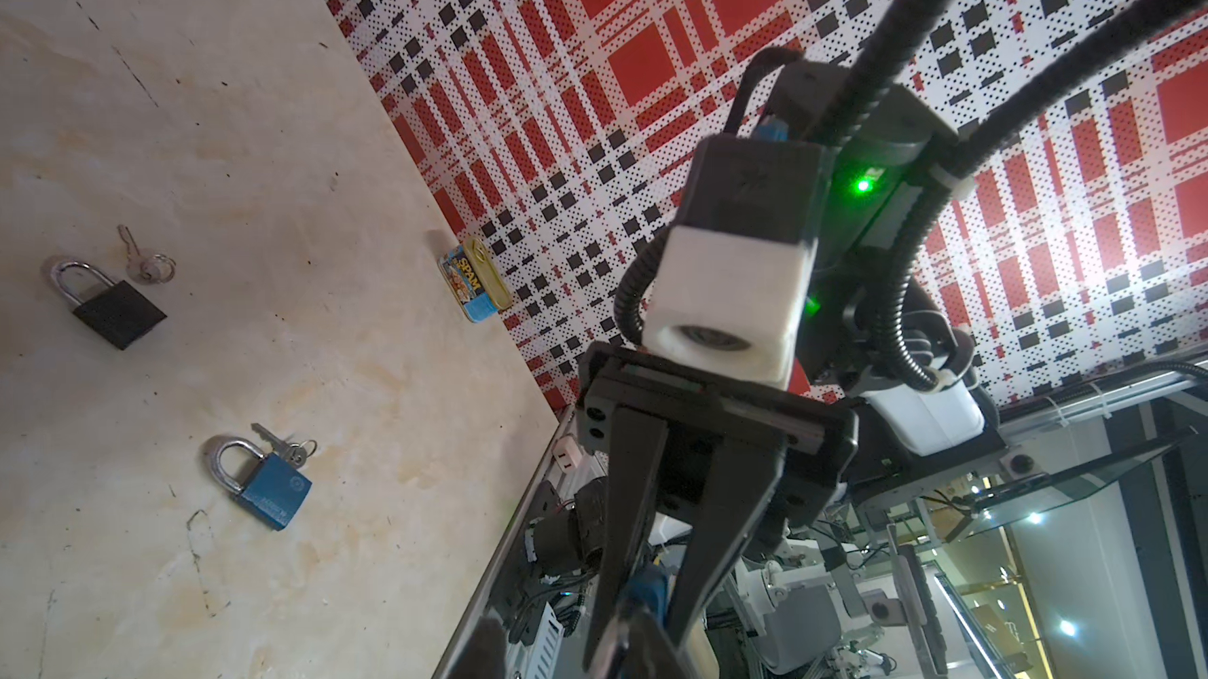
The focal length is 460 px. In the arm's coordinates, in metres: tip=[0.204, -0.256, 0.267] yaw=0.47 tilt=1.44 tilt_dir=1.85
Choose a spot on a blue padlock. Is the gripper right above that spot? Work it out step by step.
Blue padlock: pixel (273, 491)
Where the gripper would land: below the image
Error right in the image ≈ 0.014 m
Error up in the image ≈ 0.152 m
Image right, in the arm's axes = (cos(yaw), sin(yaw)) = (cos(0.47), sin(0.47)) = (0.892, 0.453)
Image up, in the arm's axes = (-sin(yaw), cos(yaw)) = (-0.453, 0.892)
Move = error right × image right + error up × image up = 0.014 × (0.892, 0.453) + 0.152 × (-0.453, 0.892) = (-0.056, 0.142) m
New position = tip + move = (0.204, -0.256) + (-0.056, 0.142) = (0.148, -0.114) m
Distance to move = √((-0.056)² + 0.142²) = 0.153 m
Lined up (within 0.02 m)? 0.153 ≥ 0.02, so no
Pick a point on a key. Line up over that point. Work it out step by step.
Key: pixel (291, 451)
Where the gripper would land: below the image
Error right in the image ≈ 0.016 m
Error up in the image ≈ 0.190 m
Image right, in the arm's axes = (cos(yaw), sin(yaw)) = (cos(0.47), sin(0.47)) = (0.892, 0.453)
Image up, in the arm's axes = (-sin(yaw), cos(yaw)) = (-0.453, 0.892)
Move = error right × image right + error up × image up = 0.016 × (0.892, 0.453) + 0.190 × (-0.453, 0.892) = (-0.072, 0.177) m
New position = tip + move = (0.204, -0.256) + (-0.072, 0.177) = (0.132, -0.079) m
Distance to move = √((-0.072)² + 0.177²) = 0.191 m
Already lined up (within 0.02 m)? 0.191 ≥ 0.02, so no
